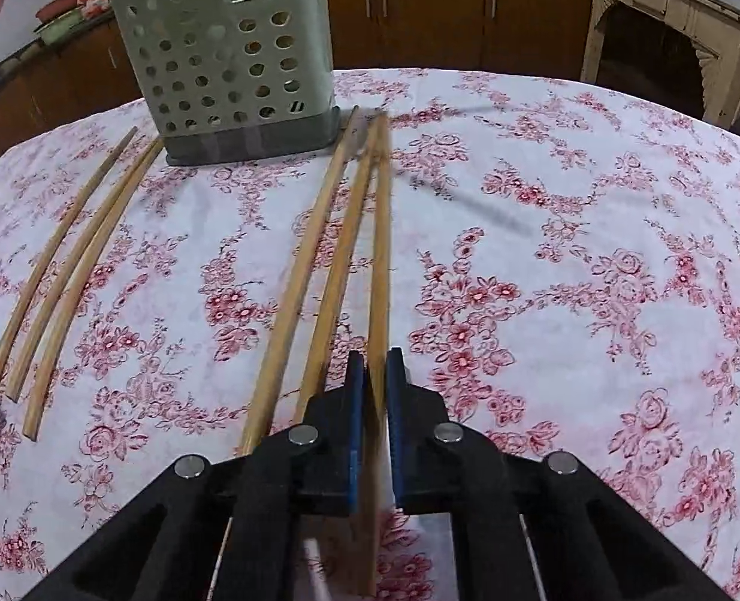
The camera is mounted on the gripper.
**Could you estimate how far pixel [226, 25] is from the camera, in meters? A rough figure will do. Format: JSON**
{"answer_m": 0.15}

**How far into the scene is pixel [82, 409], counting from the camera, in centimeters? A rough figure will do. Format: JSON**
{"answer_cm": 12}

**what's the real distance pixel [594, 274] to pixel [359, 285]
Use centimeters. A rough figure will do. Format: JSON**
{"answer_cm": 11}

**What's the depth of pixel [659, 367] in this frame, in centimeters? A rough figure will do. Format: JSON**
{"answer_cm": 12}

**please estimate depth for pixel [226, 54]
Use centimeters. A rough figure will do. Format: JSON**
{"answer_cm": 16}

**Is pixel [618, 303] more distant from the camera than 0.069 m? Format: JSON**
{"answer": true}

